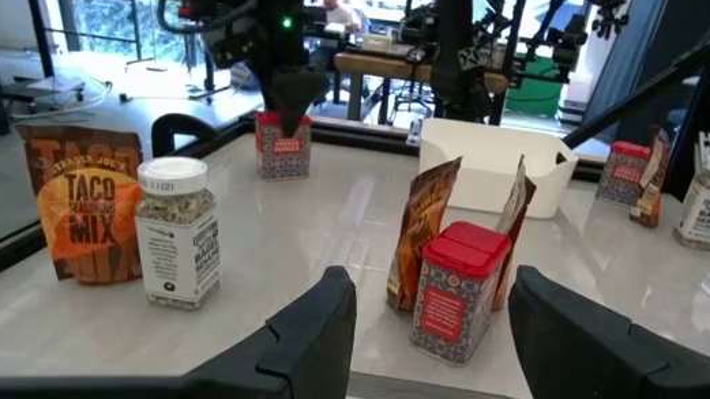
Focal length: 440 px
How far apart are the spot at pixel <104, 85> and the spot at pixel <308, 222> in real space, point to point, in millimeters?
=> about 3739 millimeters
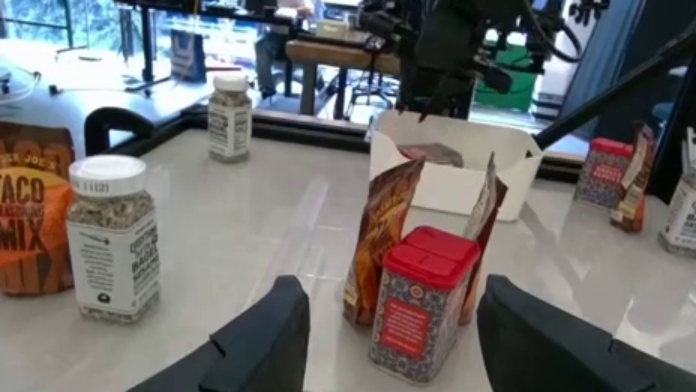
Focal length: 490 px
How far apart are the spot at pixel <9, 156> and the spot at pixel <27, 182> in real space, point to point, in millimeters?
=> about 20 millimeters
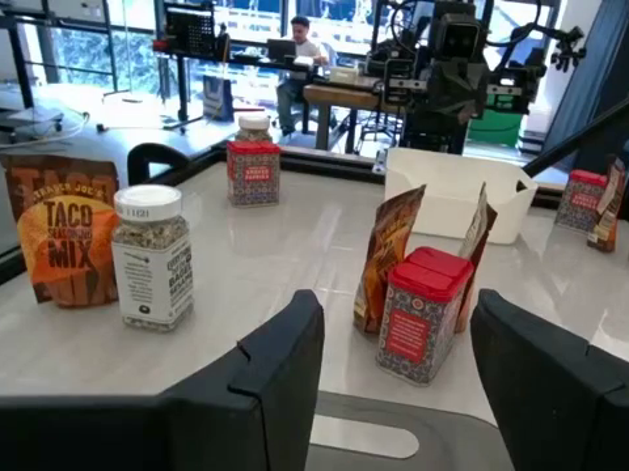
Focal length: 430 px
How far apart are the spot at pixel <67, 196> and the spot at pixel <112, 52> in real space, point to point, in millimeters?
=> about 4083 millimeters
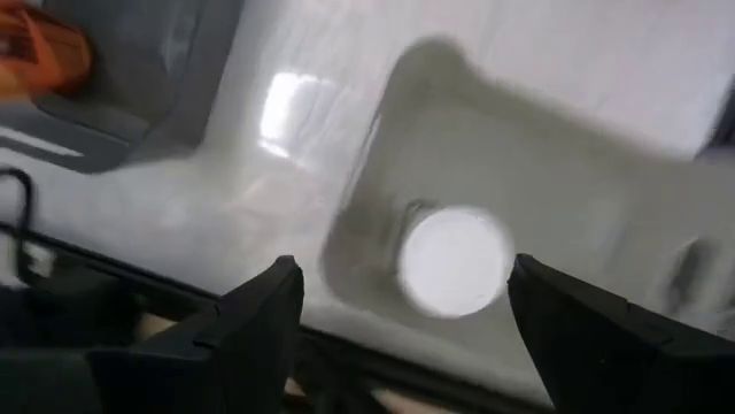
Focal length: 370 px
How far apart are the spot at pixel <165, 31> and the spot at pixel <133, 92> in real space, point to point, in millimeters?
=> about 46 millimeters
